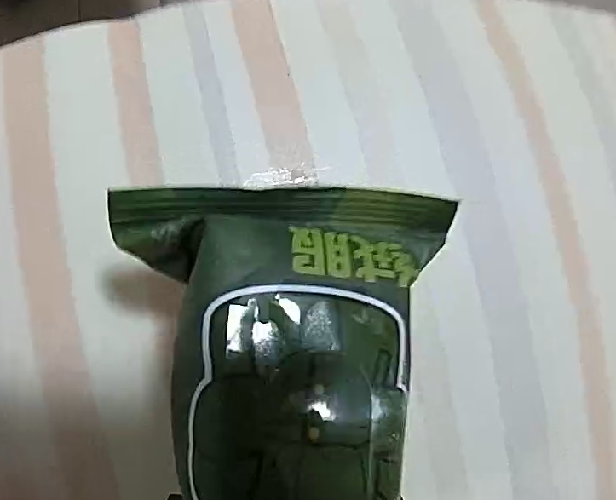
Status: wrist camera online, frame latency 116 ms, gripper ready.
1. Camera distance of the dark green snack bag at (291, 388)? Tell me briefly.
Roughly 8.2 centimetres from the viewpoint.
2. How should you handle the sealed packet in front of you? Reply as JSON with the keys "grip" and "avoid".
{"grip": "gentle but secure, around the body of the packet", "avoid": "squeezing hard enough to crush the contents or burst the seal"}
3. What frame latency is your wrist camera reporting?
The wrist camera is reporting a frame latency of 116 ms.
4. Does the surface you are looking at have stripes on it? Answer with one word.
Yes
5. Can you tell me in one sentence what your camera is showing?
A glossy dark green packet with lighter green lettering and a white outline lies on a pale surface with coloured stripes.
